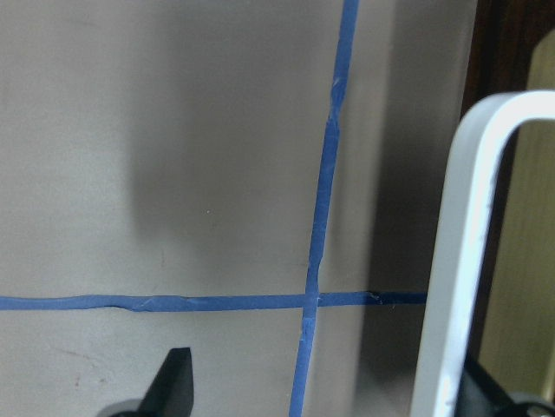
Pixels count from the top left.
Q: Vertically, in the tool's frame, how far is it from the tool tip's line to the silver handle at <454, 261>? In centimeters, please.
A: up 3.7 centimeters
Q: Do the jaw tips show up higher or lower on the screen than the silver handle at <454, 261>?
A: lower
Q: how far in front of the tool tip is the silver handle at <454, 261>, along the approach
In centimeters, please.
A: 0.5 centimeters
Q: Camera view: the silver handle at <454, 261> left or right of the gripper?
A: right
